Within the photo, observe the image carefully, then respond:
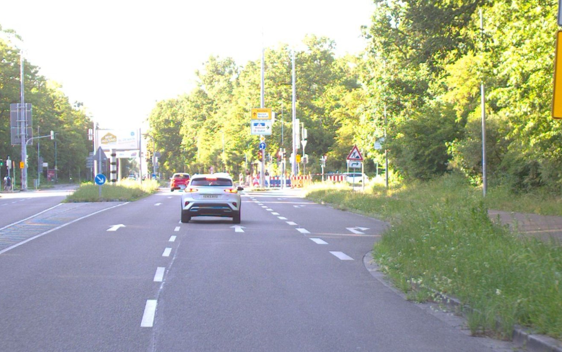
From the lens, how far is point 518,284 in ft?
48.9

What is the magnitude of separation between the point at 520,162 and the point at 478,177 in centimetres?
1569

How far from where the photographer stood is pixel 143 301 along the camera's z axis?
1719cm

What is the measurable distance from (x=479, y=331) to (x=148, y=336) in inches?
132

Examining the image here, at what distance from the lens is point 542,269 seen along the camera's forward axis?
46.2 feet

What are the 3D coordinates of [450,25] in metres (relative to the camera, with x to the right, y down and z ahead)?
(4.27, -3.76, 37.13)

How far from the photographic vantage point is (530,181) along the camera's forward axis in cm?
5419

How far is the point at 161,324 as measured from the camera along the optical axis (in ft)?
47.6

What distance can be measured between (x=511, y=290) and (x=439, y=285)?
3.65 meters

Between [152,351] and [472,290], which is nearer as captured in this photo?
[152,351]

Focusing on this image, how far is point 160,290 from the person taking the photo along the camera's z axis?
18681mm

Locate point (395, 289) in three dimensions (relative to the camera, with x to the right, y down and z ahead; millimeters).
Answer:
(1531, 1504, 19629)

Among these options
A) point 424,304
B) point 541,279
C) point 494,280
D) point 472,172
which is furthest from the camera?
point 472,172

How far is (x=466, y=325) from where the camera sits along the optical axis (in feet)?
49.6

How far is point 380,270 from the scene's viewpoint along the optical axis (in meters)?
23.5

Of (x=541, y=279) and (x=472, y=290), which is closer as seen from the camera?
(x=541, y=279)

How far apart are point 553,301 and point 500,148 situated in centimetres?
4848

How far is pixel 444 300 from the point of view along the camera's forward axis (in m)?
18.0

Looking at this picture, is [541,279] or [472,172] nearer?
[541,279]

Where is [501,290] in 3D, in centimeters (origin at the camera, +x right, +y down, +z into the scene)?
(230, 118, 1534)

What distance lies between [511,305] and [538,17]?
32445 millimetres

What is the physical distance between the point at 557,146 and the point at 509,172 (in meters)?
9.27

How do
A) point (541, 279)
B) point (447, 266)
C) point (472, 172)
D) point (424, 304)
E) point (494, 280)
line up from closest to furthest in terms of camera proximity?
point (541, 279), point (494, 280), point (424, 304), point (447, 266), point (472, 172)
